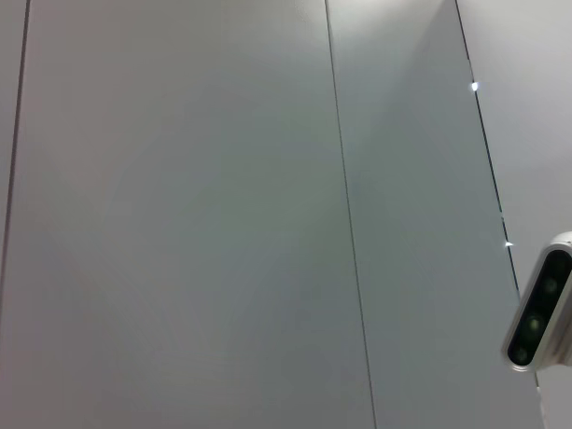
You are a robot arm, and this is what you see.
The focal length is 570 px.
How far apart, point to point, are point [357, 417] and point [422, 256], in centimetres? Just the number.
24.9

Quick one: point [439, 411] nearer the lens than point [32, 78]? True or false?
False

depth from camera for point [422, 256]
Use centimetres. Just the number.
76.4

Estimate the distance between the camera and point [357, 417]. Use centimetres. Just the number.
60.5

Can you measure point [32, 78] to point [439, 411], in centimetres? Just the number.
57.9

80 cm: is point [188, 356] farther than that from the camera? True or false?
False

